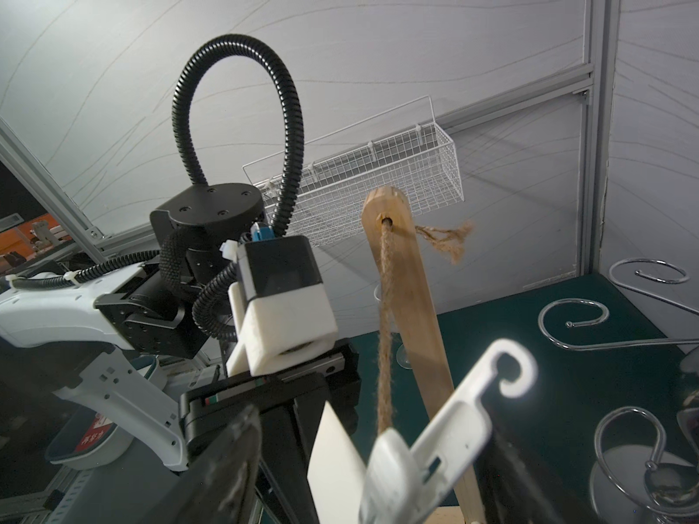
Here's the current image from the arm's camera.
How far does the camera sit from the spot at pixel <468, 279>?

about 65.7 centimetres

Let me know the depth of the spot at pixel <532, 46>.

about 44.5 centimetres

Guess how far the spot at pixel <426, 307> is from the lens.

about 18.1 centimetres

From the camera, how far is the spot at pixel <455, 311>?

about 69.4 centimetres

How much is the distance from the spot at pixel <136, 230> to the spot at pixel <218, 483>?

about 68.6 centimetres

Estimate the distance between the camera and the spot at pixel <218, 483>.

about 7.8 centimetres

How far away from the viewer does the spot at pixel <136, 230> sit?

about 62.4 centimetres

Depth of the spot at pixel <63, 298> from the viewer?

about 29.4 centimetres

